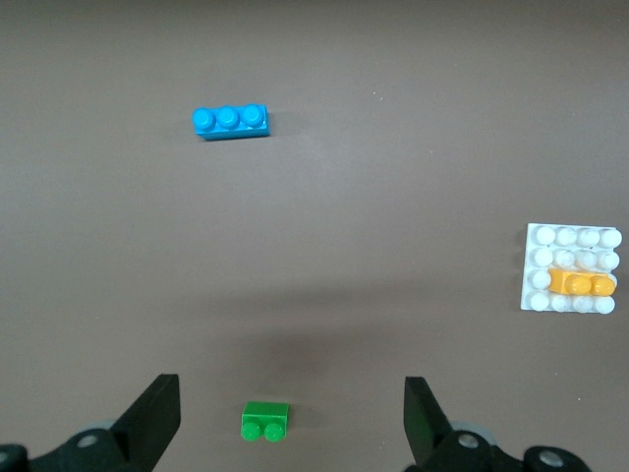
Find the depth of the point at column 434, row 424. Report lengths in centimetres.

12 centimetres or so.

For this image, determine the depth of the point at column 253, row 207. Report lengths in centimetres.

Somewhere near 54 centimetres.

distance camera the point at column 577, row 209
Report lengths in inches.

The camera is 22 inches from the point at column 577, row 209.

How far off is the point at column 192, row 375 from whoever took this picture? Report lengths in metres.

Maybe 0.55 metres.

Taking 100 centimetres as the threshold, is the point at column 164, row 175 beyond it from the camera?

No.

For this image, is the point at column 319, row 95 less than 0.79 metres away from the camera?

Yes.

